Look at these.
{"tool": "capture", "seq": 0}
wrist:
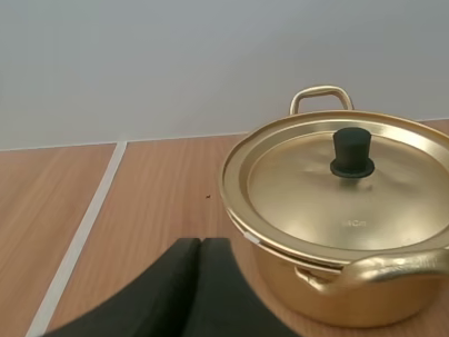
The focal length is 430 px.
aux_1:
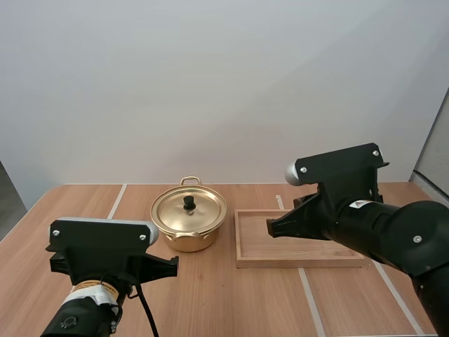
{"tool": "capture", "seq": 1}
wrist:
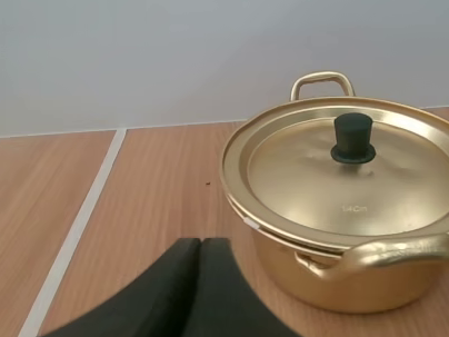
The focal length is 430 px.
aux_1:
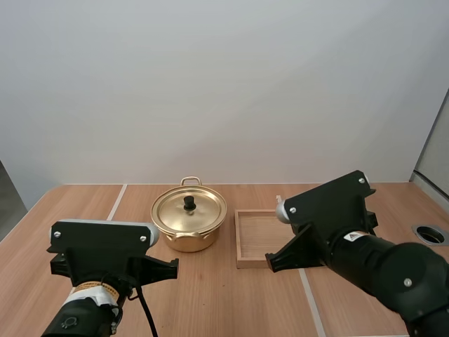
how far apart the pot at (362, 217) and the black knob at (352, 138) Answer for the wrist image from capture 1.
2.0 in.
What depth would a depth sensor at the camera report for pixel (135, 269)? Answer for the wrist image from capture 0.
12.8 in.
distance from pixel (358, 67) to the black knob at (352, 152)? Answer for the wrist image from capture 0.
8.7 in.
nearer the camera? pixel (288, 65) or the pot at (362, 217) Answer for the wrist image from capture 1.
The pot at (362, 217).
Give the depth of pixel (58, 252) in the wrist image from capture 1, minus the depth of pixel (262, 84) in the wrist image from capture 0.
-5.0 in.
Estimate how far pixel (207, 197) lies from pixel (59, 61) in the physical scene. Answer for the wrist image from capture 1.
8.9 in.
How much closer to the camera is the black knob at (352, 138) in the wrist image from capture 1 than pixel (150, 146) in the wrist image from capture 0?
9.1 in.
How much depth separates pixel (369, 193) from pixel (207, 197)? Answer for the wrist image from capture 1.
5.3 in.
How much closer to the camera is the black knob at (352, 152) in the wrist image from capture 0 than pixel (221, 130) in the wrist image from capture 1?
8.5 in.
